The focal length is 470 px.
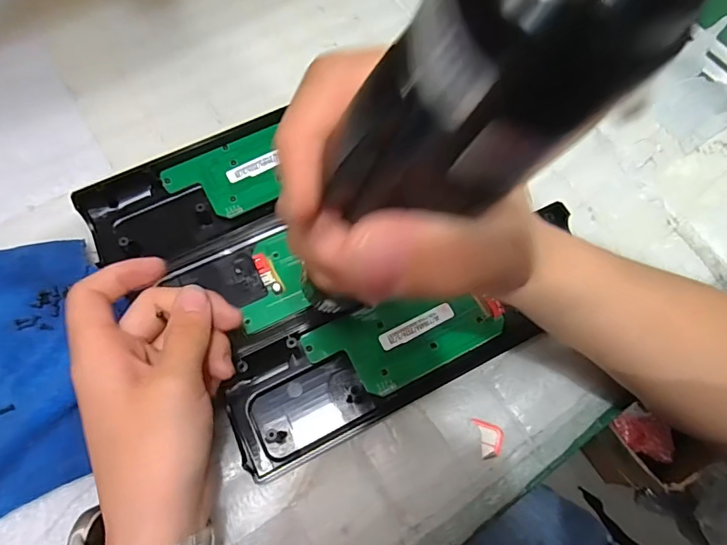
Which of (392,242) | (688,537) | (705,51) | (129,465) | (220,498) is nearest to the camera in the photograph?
(392,242)

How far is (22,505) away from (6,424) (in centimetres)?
4.5

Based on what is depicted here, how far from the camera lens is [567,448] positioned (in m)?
0.285

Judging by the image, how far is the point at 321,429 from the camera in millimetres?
274

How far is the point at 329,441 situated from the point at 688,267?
0.881ft

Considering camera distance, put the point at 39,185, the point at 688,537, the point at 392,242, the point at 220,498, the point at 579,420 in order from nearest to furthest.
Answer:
the point at 392,242 < the point at 220,498 < the point at 579,420 < the point at 39,185 < the point at 688,537

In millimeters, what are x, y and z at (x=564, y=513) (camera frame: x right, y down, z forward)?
(185, 221, 436)

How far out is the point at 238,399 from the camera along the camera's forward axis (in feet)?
0.897

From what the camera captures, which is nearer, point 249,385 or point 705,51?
point 249,385

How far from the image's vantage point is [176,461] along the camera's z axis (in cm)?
19.3

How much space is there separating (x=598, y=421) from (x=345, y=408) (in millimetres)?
154

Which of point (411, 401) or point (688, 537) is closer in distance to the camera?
point (411, 401)

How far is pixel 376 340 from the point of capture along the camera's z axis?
0.285 m

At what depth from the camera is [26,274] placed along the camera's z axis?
11.36 inches

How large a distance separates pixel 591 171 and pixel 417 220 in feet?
0.933

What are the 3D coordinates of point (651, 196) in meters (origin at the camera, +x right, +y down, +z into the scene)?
(0.207, -0.055, 0.341)

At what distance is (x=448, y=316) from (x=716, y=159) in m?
0.248

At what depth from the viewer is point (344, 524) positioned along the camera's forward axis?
0.852ft

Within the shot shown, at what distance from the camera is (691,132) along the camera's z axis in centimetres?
36.0

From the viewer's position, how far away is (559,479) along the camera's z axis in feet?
3.191

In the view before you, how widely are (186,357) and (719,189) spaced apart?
1.237 ft

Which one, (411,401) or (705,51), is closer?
(411,401)

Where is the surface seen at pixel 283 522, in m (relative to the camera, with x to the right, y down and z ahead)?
(-0.043, 0.135, 0.256)
